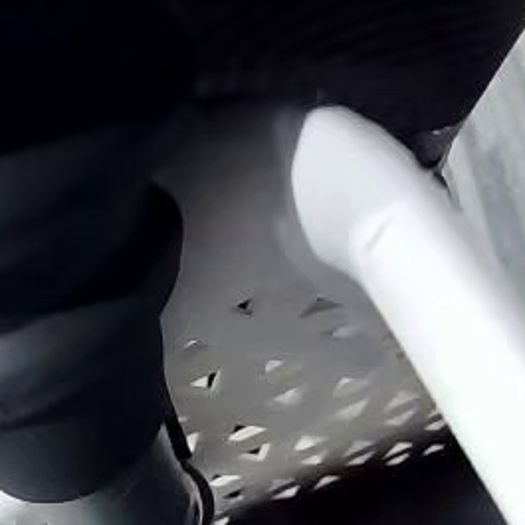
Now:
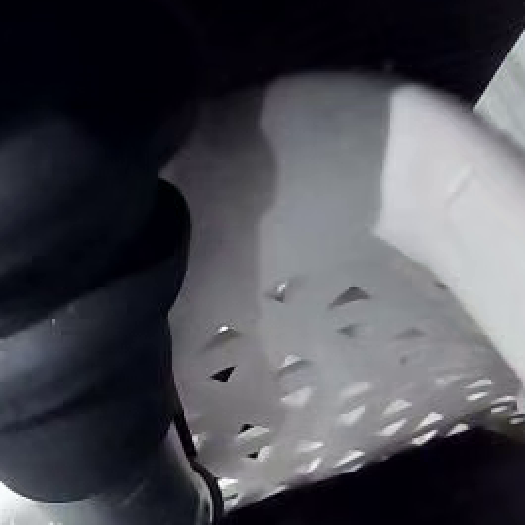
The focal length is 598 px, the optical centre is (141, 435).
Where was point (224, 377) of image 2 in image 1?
moved
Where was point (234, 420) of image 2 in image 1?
moved
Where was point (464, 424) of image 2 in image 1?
hidden
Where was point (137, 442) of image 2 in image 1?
on the gripper
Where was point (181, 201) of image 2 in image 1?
on the gripper
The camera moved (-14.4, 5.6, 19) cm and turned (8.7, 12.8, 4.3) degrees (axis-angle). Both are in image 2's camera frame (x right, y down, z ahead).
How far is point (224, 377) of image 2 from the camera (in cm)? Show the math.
In image 1: it moved, so can't triangulate
Estimated depth ≈ 10.7 cm
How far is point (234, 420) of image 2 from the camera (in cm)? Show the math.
In image 1: it moved, so can't triangulate
Estimated depth ≈ 12.0 cm
